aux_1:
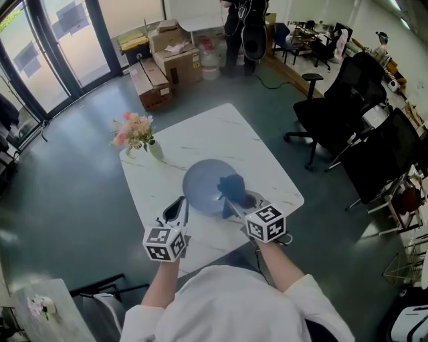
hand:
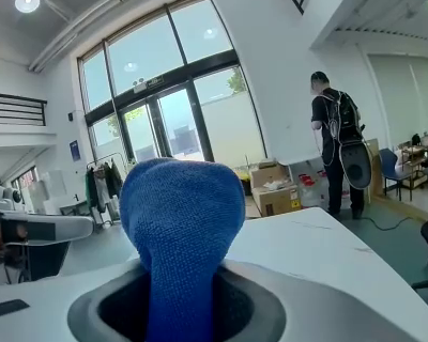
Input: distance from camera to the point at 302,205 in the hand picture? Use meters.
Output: 1.79 m
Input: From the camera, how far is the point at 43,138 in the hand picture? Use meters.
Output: 2.50 m
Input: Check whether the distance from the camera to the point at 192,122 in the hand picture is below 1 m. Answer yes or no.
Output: No
